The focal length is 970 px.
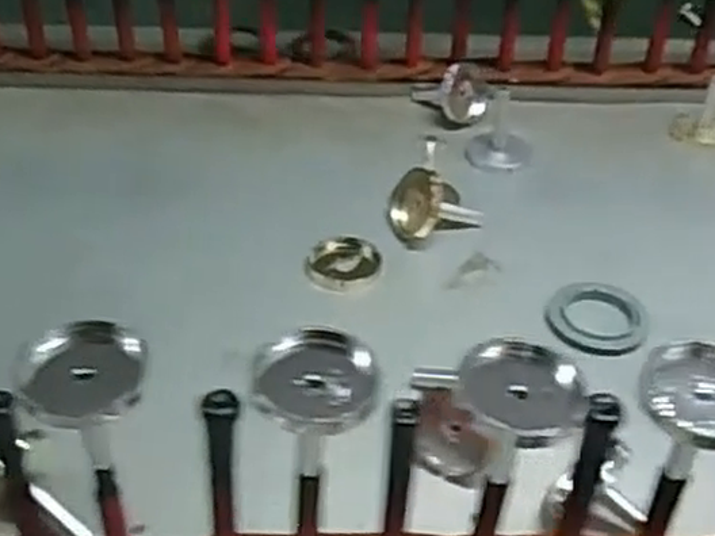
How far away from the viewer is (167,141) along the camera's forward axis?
3.274 ft

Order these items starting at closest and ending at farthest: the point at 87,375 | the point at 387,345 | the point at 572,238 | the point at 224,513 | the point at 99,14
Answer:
the point at 87,375 → the point at 224,513 → the point at 387,345 → the point at 572,238 → the point at 99,14

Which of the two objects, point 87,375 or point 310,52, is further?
point 310,52

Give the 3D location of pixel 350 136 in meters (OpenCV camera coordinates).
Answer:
(-0.007, -0.127, 0.931)

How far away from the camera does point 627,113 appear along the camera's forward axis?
1.05m

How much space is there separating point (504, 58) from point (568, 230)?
9.93 inches

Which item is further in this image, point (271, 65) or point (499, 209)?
point (271, 65)

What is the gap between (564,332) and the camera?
2.574 feet

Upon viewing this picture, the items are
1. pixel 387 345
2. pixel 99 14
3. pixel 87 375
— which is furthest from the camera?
pixel 99 14

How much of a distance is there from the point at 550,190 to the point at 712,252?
159 mm

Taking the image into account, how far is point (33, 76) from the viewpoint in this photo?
110.0 centimetres

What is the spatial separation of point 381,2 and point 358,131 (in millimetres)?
166

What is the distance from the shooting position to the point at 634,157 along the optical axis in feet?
3.23

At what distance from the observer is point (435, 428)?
667 mm

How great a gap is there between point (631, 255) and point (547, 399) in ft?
1.45

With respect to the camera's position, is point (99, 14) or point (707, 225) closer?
point (707, 225)

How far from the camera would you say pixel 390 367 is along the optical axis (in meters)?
0.75

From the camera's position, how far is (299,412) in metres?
0.47

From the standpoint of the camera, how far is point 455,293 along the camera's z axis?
32.54 inches

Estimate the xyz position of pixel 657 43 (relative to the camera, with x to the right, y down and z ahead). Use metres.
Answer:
(0.322, -0.241, 1.047)

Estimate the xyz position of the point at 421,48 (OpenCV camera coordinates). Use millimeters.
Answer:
(70, -240, 1056)

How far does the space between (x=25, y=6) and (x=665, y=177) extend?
69.4cm

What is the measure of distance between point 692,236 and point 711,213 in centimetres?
3.8
